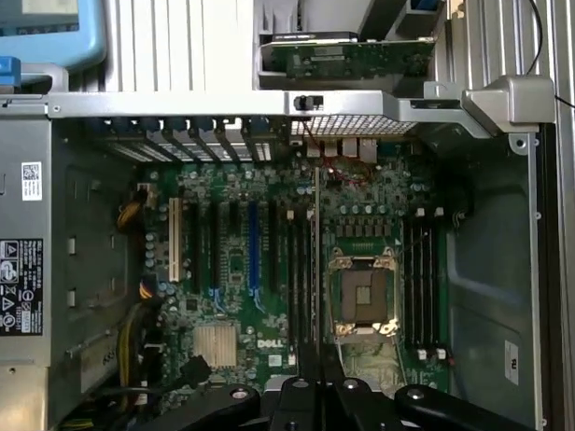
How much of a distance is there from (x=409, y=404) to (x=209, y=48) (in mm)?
418

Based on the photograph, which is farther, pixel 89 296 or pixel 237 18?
pixel 237 18

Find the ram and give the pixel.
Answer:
(316, 259)

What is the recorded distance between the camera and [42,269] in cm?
24.2

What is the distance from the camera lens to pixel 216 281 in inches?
15.14

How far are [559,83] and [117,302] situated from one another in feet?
1.757

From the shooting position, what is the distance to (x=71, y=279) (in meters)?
0.267

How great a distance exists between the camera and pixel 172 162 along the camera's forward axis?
387 mm

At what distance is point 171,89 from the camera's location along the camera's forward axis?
412mm

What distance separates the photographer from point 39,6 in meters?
0.381

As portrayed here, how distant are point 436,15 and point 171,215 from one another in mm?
345

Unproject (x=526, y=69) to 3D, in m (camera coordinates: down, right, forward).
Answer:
(-0.170, 0.278, 0.423)

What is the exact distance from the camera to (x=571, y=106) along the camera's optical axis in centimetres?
40.7

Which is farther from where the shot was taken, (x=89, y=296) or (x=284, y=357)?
(x=284, y=357)

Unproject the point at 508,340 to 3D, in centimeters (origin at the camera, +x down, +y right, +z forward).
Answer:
(9.9, 17.5, 28.7)

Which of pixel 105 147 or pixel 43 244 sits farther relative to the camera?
pixel 105 147

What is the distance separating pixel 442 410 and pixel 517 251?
226mm

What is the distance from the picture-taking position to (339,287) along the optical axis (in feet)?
1.282
